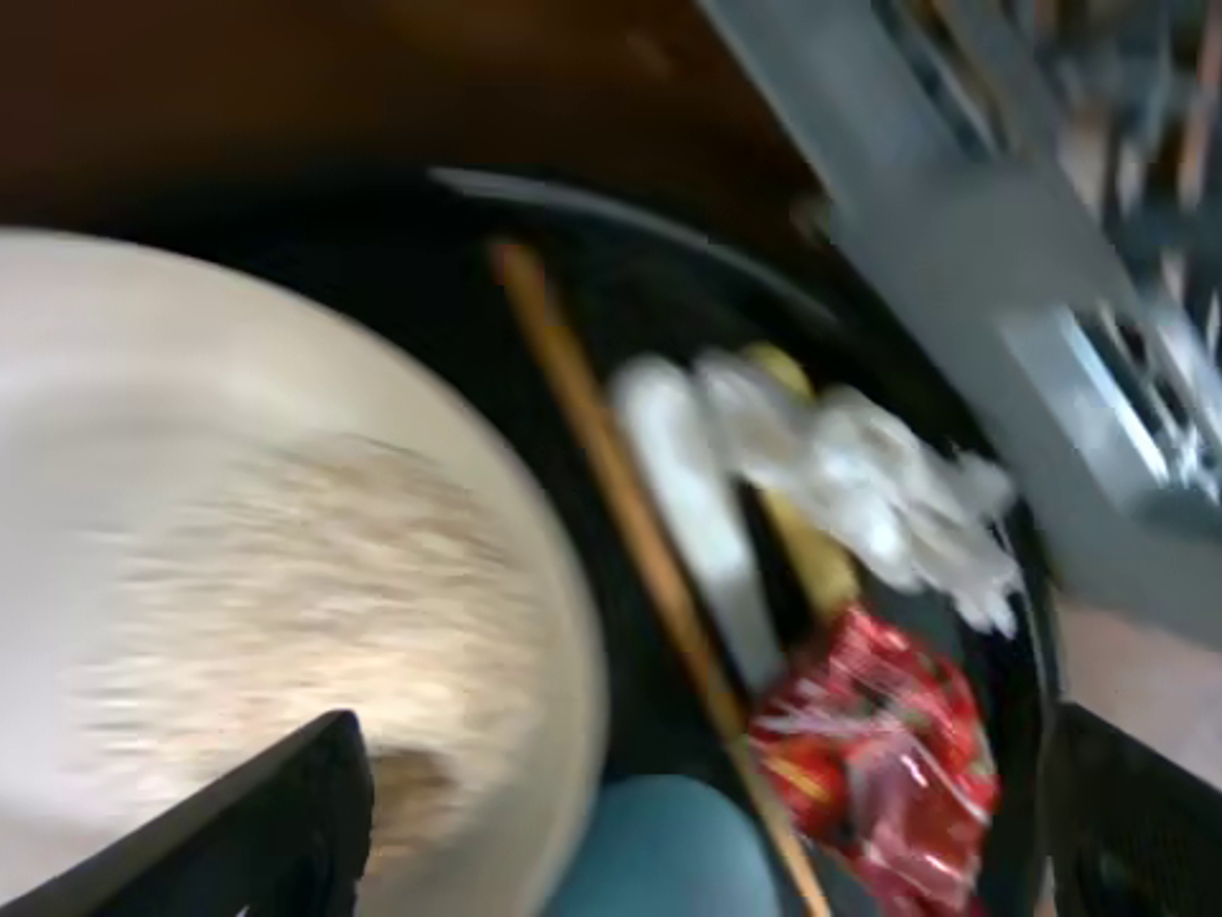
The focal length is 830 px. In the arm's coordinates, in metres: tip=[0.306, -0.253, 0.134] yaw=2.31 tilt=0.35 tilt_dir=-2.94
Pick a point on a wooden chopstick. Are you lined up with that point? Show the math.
Wooden chopstick: pixel (650, 543)
Where the gripper would land: (619, 508)
Offset right in the picture ≈ 0.009 m
Offset up in the picture ≈ -0.009 m
Picture right, in the arm's axes = (cos(yaw), sin(yaw)) = (cos(2.31), sin(2.31)) = (-0.674, 0.739)
Picture up, in the arm's axes = (-sin(yaw), cos(yaw)) = (-0.739, -0.674)
Move = offset right * picture right + offset up * picture up = 0.009 * (-0.674, 0.739) + (-0.009) * (-0.739, -0.674) = (0.001, 0.013) m
Target = tip + move = (0.306, -0.253) + (0.001, 0.013) = (0.307, -0.240) m
Length of the move = sqrt(0.001^2 + 0.013^2) = 0.013 m
Lined up (within 0.02 m)? 0.013 < 0.02, so yes
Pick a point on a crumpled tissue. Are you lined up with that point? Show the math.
Crumpled tissue: pixel (874, 485)
Where the gripper would land: (619, 508)
Offset right in the picture ≈ 0.065 m
Offset up in the picture ≈ 0.009 m
Picture right, in the arm's axes = (cos(yaw), sin(yaw)) = (cos(2.31), sin(2.31)) = (-0.674, 0.739)
Picture up, in the arm's axes = (-sin(yaw), cos(yaw)) = (-0.739, -0.674)
Move = offset right * picture right + offset up * picture up = 0.065 * (-0.674, 0.739) + 0.009 * (-0.739, -0.674) = (-0.050, 0.042) m
Target = tip + move = (0.306, -0.253) + (-0.050, 0.042) = (0.256, -0.211) m
Length of the move = sqrt((-0.050)^2 + 0.042^2) = 0.065 m
Lined up (within 0.02 m)? 0.065 >= 0.02, so no
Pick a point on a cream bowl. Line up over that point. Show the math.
Cream bowl: pixel (123, 406)
Where the gripper would land: (619, 508)
Offset right in the picture ≈ -0.117 m
Offset up in the picture ≈ 0.029 m
Picture right, in the arm's axes = (cos(yaw), sin(yaw)) = (cos(2.31), sin(2.31)) = (-0.674, 0.739)
Picture up, in the arm's axes = (-sin(yaw), cos(yaw)) = (-0.739, -0.674)
Move = offset right * picture right + offset up * picture up = -0.117 * (-0.674, 0.739) + 0.029 * (-0.739, -0.674) = (0.057, -0.106) m
Target = tip + move = (0.306, -0.253) + (0.057, -0.106) = (0.363, -0.359) m
Length of the move = sqrt(0.057^2 + (-0.106)^2) = 0.120 m
Lined up before the move (within 0.02 m)? 0.120 >= 0.02, so no
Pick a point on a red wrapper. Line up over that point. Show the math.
Red wrapper: pixel (874, 750)
Where the gripper would land: (619, 508)
Offset right in the picture ≈ 0.071 m
Offset up in the picture ≈ -0.069 m
Picture right, in the arm's axes = (cos(yaw), sin(yaw)) = (cos(2.31), sin(2.31)) = (-0.674, 0.739)
Picture up, in the arm's axes = (-sin(yaw), cos(yaw)) = (-0.739, -0.674)
Move = offset right * picture right + offset up * picture up = 0.071 * (-0.674, 0.739) + (-0.069) * (-0.739, -0.674) = (0.003, 0.099) m
Target = tip + move = (0.306, -0.253) + (0.003, 0.099) = (0.309, -0.154) m
Length of the move = sqrt(0.003^2 + 0.099^2) = 0.099 m
Lined up before the move (within 0.02 m)? 0.099 >= 0.02, so no
